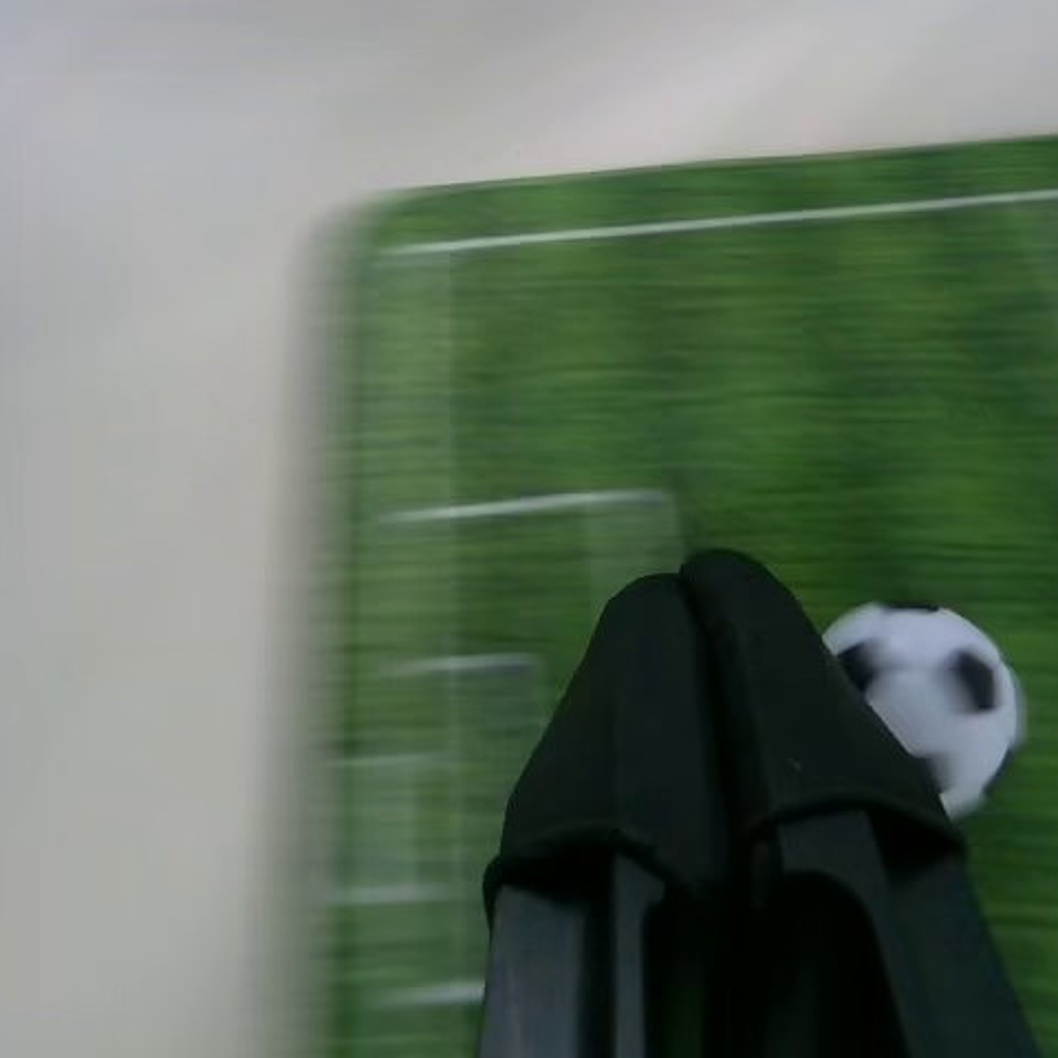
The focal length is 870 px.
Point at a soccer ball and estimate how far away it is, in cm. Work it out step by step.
Location: (937, 682)
Endpoints: (881, 605), (1001, 768)
Apparent size = √((1001 - 881)² + (768 - 605)²) = 202 px
Actual size ≈ 2.3 cm
Depth = focal length × actual size / apparent size = 870 × 2.3 / 202 = 9.9 cm
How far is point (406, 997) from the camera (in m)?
0.096
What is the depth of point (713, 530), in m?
0.123
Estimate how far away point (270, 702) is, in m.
0.111
